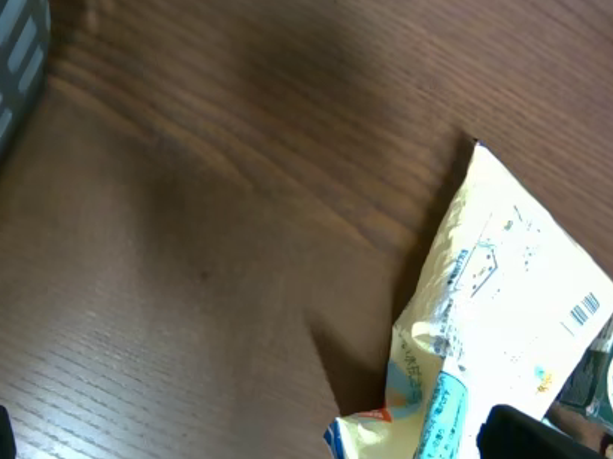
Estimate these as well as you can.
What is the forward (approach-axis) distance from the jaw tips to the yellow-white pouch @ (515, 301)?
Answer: 14.4 centimetres
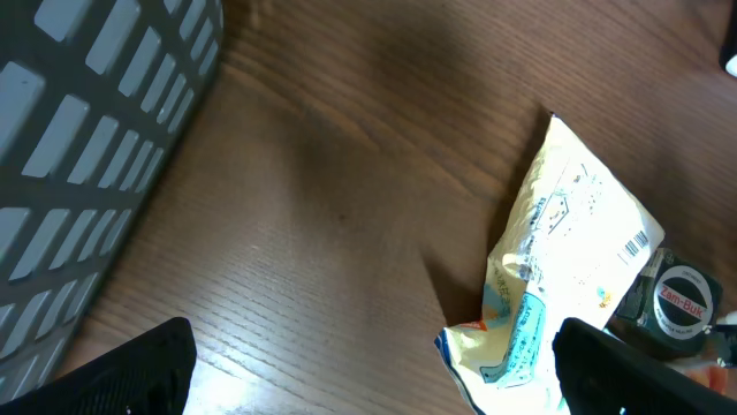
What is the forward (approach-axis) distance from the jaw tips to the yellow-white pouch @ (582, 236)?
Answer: 14.4 centimetres
